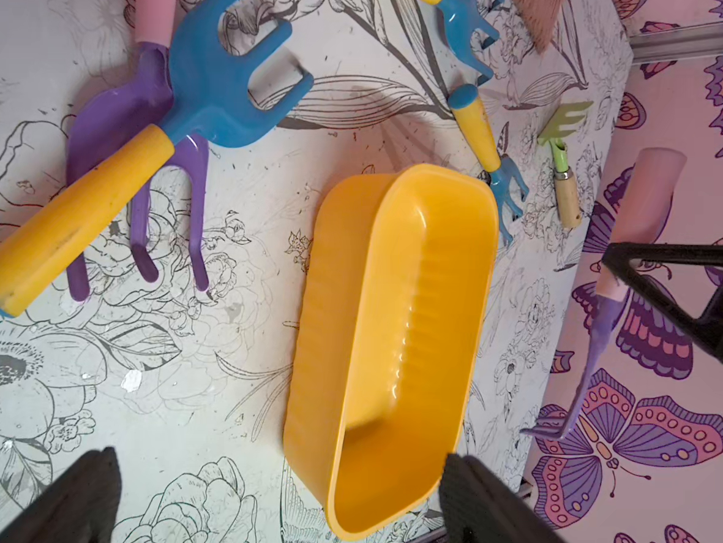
> Camera-to-spot at pixel column 404, row 315 range, in cm?
39.4
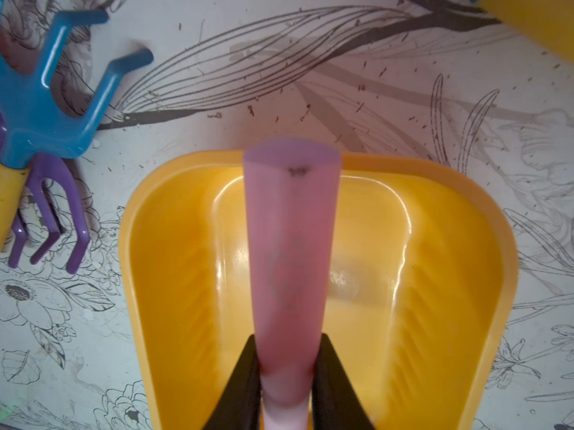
> Camera-to-spot at pixel column 279, row 36 range, in cm?
13.2
